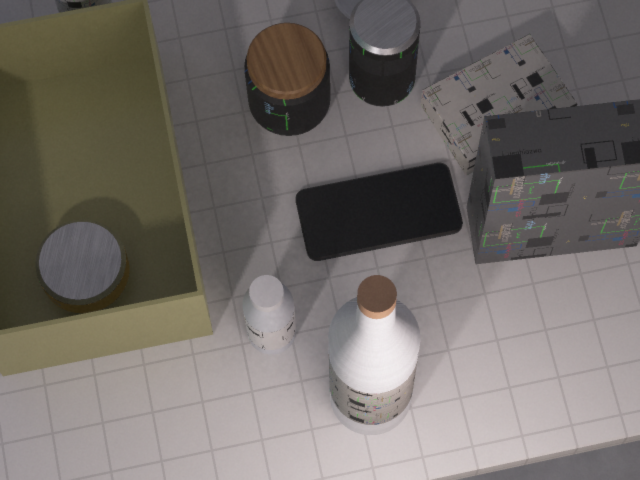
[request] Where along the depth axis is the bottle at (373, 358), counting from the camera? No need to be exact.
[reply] 1.3 m
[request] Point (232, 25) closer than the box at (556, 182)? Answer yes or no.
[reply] No
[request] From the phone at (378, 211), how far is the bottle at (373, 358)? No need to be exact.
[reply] 0.3 m
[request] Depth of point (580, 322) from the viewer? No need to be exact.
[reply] 1.5 m
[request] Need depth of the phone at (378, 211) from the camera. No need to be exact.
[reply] 1.6 m
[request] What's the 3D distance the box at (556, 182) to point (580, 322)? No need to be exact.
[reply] 0.2 m
